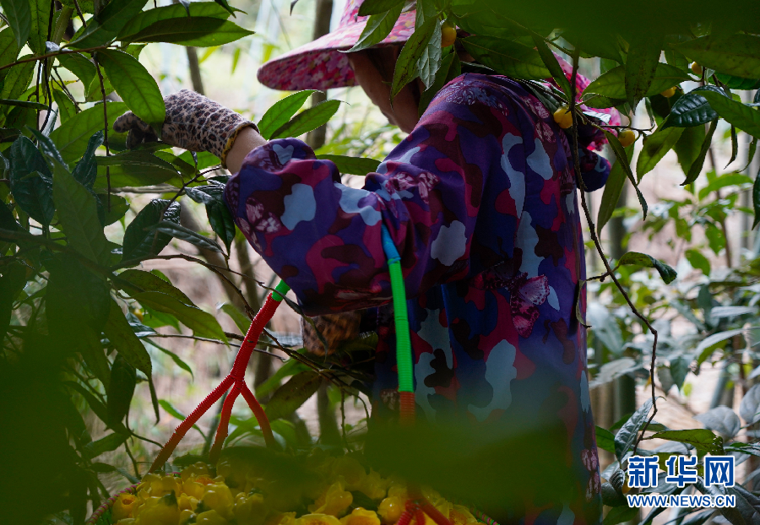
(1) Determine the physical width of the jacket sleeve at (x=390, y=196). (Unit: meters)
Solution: 0.218 m
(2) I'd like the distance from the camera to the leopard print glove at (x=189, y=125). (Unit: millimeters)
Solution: 1059 mm
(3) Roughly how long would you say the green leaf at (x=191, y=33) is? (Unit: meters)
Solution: 0.155 m
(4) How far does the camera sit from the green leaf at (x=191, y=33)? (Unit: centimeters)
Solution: 95.1 cm
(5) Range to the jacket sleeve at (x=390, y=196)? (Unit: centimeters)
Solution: 92.2 cm
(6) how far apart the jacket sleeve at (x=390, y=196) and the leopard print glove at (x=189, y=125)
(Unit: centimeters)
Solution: 31.5 cm
